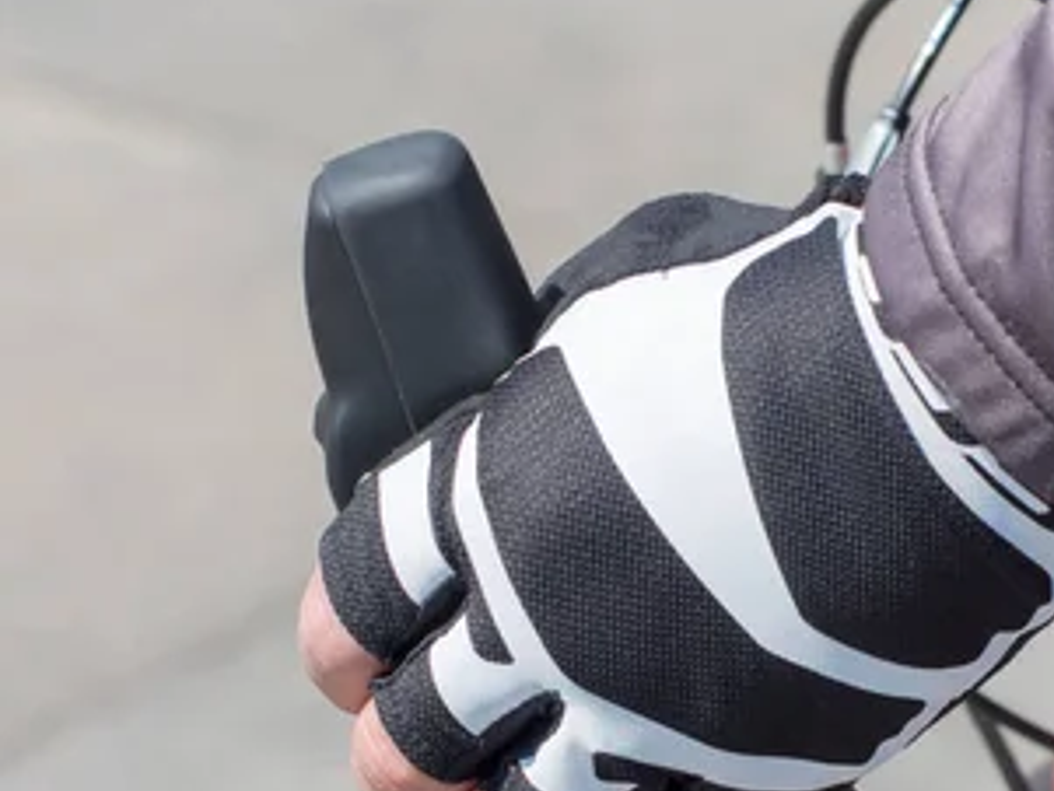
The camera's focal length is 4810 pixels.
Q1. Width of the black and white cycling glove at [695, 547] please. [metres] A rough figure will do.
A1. 0.11 m

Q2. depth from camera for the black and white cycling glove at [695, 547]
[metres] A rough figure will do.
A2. 0.92 m

